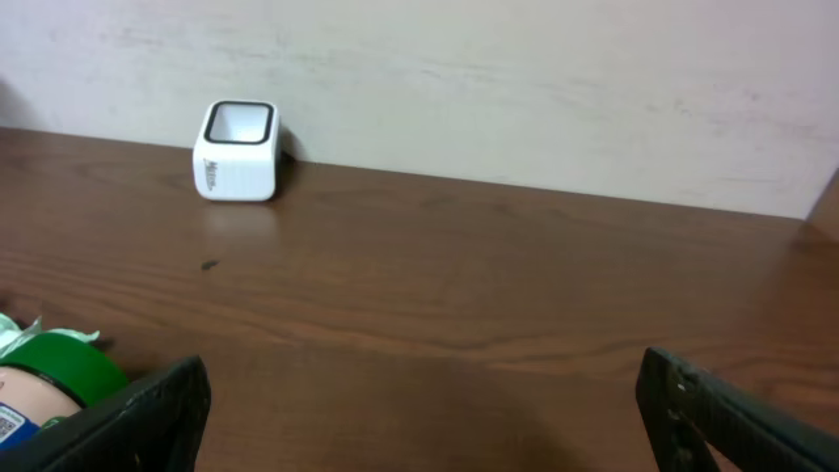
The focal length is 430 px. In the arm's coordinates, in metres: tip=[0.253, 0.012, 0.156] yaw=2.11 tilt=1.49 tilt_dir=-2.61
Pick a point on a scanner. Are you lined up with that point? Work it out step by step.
Scanner: pixel (236, 150)
Spot straight below the gripper: below the picture
Offset right in the picture ≈ -0.189 m
Offset up in the picture ≈ 0.378 m
Picture right, in the arm's axes = (cos(yaw), sin(yaw)) = (cos(2.11), sin(2.11)) = (-0.513, 0.858)
Picture up, in the arm's axes = (-sin(yaw), cos(yaw)) = (-0.858, -0.513)
Move = offset right · picture right + offset up · picture up = -0.189 · (-0.513, 0.858) + 0.378 · (-0.858, -0.513) = (-0.227, -0.356) m
Target = tip + move = (0.253, 0.012) + (-0.227, -0.356) = (0.026, -0.344) m
Length of the move = √((-0.227)² + (-0.356)²) = 0.422 m
Lined up (within 0.02 m)? 0.422 ≥ 0.02, so no
